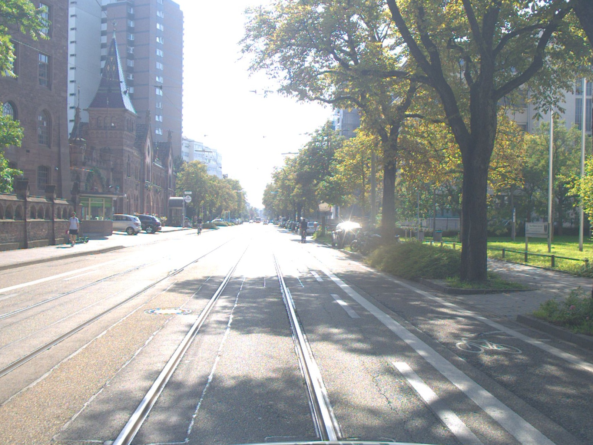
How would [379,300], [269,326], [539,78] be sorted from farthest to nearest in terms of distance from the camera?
[539,78], [379,300], [269,326]

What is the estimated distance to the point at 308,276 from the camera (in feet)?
55.6

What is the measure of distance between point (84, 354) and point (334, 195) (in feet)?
121

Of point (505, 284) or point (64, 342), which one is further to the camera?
point (505, 284)

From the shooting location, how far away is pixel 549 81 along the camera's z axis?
16698 mm

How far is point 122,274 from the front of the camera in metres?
16.9

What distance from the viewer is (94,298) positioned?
11.6 m

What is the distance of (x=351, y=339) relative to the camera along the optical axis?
7.84 metres

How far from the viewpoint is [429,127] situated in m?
27.3

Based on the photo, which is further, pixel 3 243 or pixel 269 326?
pixel 3 243

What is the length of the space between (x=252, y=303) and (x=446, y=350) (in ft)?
15.5

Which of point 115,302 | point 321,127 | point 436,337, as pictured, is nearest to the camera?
point 436,337

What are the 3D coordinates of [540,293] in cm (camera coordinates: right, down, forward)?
(561, 156, 1366)

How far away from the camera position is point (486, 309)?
11.8 metres

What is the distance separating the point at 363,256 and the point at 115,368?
71.1 feet

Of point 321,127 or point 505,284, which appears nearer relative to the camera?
point 505,284

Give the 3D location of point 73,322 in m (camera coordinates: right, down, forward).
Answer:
(-3.27, 1.40, 8.87)

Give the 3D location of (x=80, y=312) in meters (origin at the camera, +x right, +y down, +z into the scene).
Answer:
(-3.55, 1.41, 9.92)

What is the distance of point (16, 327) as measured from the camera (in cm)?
845

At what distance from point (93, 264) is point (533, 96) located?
15.1m

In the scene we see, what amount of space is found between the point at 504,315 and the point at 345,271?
29.0 ft

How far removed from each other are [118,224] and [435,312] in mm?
45175

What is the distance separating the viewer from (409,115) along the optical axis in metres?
26.4
